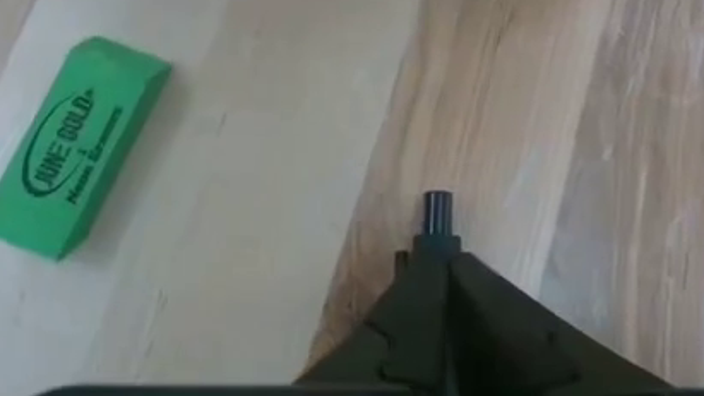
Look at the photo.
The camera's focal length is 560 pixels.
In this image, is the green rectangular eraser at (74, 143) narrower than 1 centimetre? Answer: No
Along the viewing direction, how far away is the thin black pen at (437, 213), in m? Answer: 0.121 metres
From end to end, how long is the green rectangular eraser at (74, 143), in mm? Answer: 48 millimetres
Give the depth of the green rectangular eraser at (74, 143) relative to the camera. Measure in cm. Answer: 11.8 centimetres
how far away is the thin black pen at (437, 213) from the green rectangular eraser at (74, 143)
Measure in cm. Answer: 7.9 centimetres
